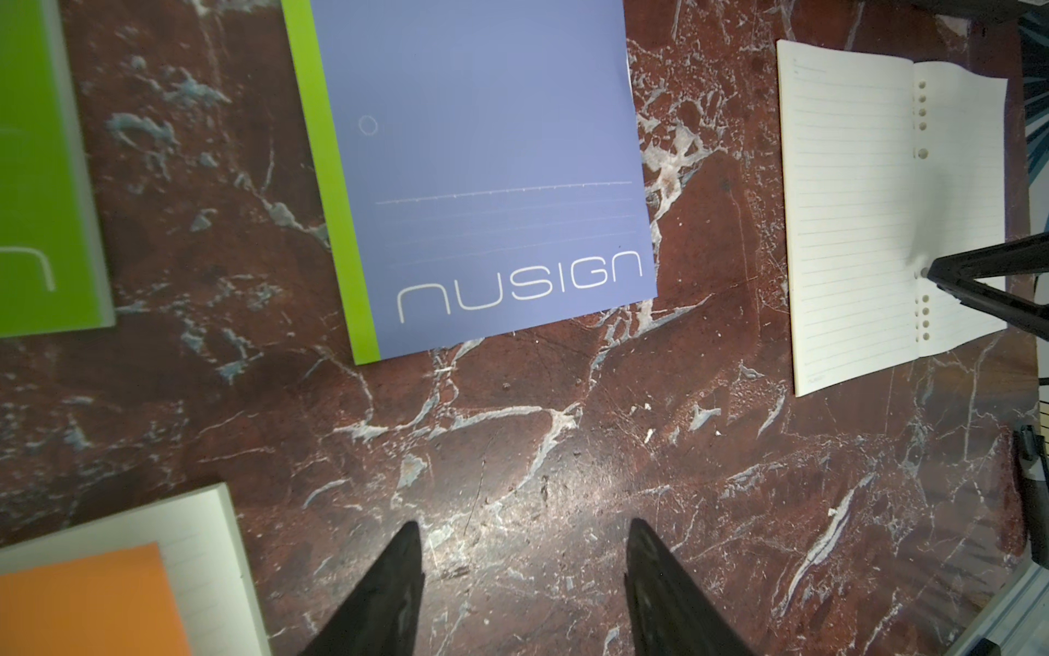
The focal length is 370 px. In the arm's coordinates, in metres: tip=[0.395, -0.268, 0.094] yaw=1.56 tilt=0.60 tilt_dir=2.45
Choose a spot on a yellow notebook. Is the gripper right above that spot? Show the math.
Yellow notebook: at (89, 607)
Going straight down, the gripper lands at: (457, 446)
Error right in the picture ≈ -0.106 m
Error up in the picture ≈ -0.019 m
Picture right, in the arm's axes = (cos(yaw), sin(yaw)) = (cos(1.56), sin(1.56)) = (0.011, 1.000)
Picture up, in the arm's axes = (-sin(yaw), cos(yaw)) = (-1.000, 0.011)
Move = error right × picture right + error up × picture up = -0.106 × (0.011, 1.000) + (-0.019) × (-1.000, 0.011) = (0.018, -0.106) m
Target = tip + move = (0.395, -0.268) + (0.018, -0.106) = (0.413, -0.374) m
Distance to move = √(0.018² + (-0.106)²) = 0.108 m
Lined up (within 0.02 m)? 0.108 ≥ 0.02, so no
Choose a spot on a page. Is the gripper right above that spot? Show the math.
Page: at (847, 121)
Going straight down, the gripper lands at: (457, 446)
Error right in the picture ≈ 0.268 m
Error up in the picture ≈ 0.179 m
Picture right, in the arm's axes = (cos(yaw), sin(yaw)) = (cos(1.56), sin(1.56)) = (0.011, 1.000)
Picture up, in the arm's axes = (-sin(yaw), cos(yaw)) = (-1.000, 0.011)
Move = error right × picture right + error up × picture up = 0.268 × (0.011, 1.000) + 0.179 × (-1.000, 0.011) = (-0.176, 0.270) m
Target = tip + move = (0.395, -0.268) + (-0.176, 0.270) = (0.219, 0.002) m
Distance to move = √((-0.176)² + 0.270²) = 0.322 m
Lined up (within 0.02 m)? 0.322 ≥ 0.02, so no
